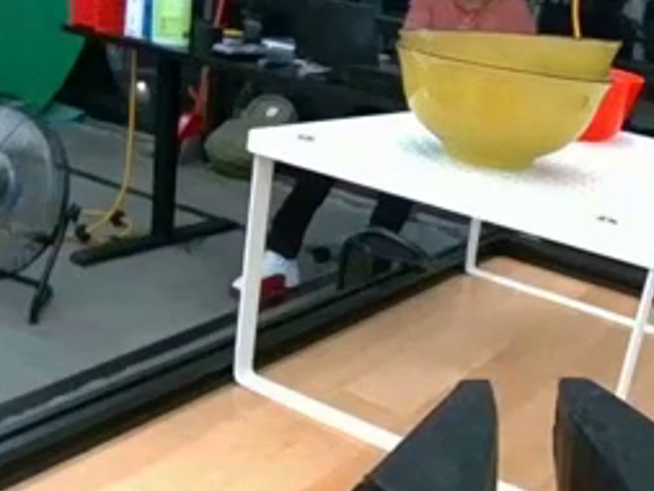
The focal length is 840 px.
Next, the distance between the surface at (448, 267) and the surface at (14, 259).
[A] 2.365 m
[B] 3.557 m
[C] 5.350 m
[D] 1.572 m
[A]
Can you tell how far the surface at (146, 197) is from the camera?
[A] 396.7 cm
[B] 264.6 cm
[A]
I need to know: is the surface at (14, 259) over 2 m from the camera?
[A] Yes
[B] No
[A]
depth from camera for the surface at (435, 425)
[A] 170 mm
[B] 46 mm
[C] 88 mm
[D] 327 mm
[C]
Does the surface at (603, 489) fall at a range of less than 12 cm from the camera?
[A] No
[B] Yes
[B]
